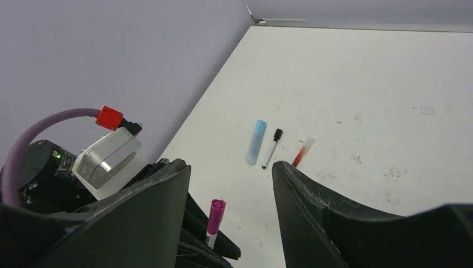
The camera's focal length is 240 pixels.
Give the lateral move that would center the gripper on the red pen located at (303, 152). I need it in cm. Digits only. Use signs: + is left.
-15.6
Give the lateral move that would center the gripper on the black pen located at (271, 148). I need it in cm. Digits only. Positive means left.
-9.3
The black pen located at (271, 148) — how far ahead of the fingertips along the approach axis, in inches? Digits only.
10.5
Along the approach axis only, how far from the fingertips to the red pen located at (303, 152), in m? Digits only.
0.234
